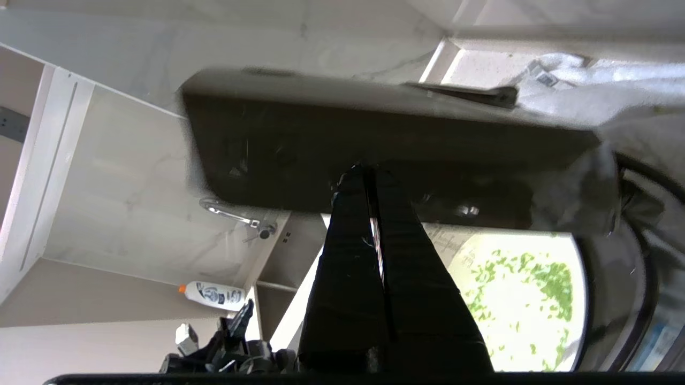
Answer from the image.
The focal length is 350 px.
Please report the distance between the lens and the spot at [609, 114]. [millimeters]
about 407 millimeters
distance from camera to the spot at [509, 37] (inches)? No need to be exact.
about 24 inches
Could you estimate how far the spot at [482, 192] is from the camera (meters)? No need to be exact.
about 0.16 meters
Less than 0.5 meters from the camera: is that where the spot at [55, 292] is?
no
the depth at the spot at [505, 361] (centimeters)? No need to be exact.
about 38 centimeters
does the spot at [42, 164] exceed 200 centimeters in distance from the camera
no
